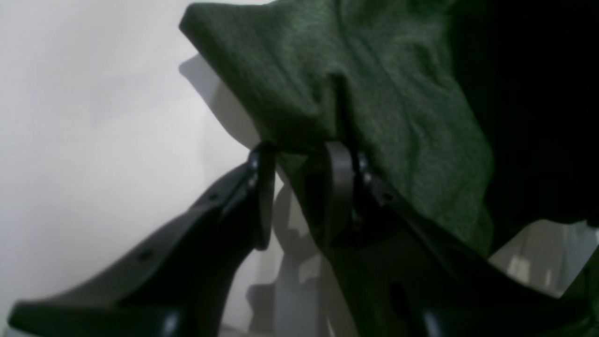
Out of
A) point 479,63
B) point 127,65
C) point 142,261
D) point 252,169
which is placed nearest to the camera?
point 142,261

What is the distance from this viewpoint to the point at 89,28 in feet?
0.37

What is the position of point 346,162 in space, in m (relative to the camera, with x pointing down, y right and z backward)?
(-0.003, 0.014, -0.087)

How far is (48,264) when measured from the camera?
4.12 inches

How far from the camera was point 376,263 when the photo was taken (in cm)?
8.3

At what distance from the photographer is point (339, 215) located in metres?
0.09

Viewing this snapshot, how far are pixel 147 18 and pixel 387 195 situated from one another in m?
0.14

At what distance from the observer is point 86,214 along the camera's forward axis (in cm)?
10.9

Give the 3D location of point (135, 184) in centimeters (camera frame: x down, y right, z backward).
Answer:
(0.6, -7.6, -11.4)

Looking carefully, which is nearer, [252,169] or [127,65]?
[252,169]

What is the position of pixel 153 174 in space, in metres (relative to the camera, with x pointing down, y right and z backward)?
(0.002, -0.069, -0.116)

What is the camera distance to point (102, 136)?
112 millimetres

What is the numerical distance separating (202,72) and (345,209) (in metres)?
0.10

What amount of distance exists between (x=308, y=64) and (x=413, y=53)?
94 millimetres

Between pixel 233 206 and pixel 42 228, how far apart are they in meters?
0.09

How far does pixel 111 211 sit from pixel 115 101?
1.95 inches

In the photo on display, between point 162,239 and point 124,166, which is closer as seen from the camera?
point 162,239

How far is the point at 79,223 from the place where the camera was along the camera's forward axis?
0.354 ft

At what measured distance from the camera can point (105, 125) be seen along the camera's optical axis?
0.11 meters

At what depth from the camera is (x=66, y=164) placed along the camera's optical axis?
0.354 ft

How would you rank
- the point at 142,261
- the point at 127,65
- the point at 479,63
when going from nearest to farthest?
the point at 142,261
the point at 127,65
the point at 479,63

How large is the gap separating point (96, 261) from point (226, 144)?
75 mm

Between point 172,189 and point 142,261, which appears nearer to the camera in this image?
point 142,261
